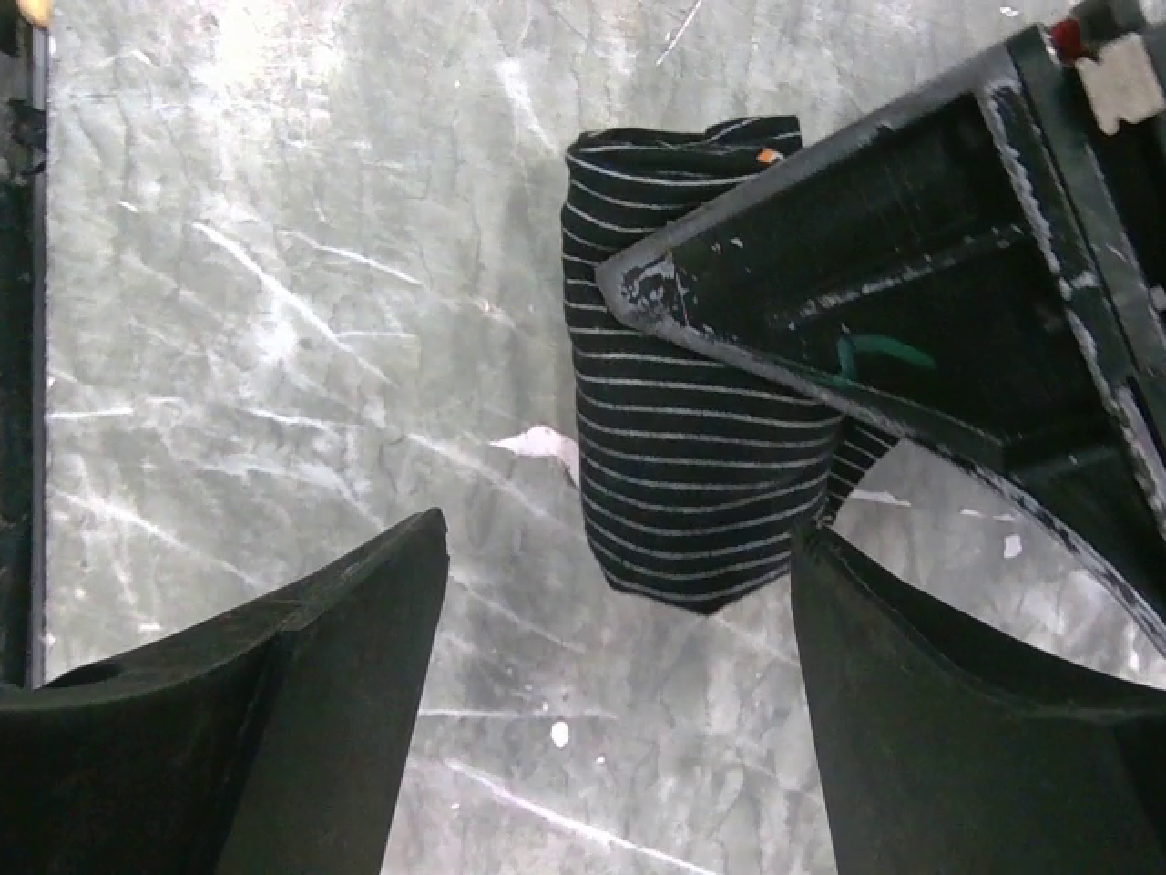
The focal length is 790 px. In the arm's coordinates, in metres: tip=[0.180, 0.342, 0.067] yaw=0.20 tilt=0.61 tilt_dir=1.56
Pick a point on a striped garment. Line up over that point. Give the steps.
Striped garment: pixel (716, 456)
Going straight down, the gripper lands at: (602, 494)
Gap right in the image ≈ 0.022 m
Gap up in the image ≈ 0.010 m
Image right, in the arm's axes = (cos(yaw), sin(yaw)) = (cos(0.20), sin(0.20)) = (0.980, 0.199)
Image up, in the arm's axes = (-sin(yaw), cos(yaw)) = (-0.199, 0.980)
Move = gap right × image right + gap up × image up = 0.022 × (0.980, 0.199) + 0.010 × (-0.199, 0.980) = (0.020, 0.014) m
New position = tip + move = (0.180, 0.342) + (0.020, 0.014) = (0.200, 0.356) m
Length of the move = √(0.020² + 0.014²) = 0.024 m
Lined up already (within 0.02 m)? 0.024 ≥ 0.02, so no
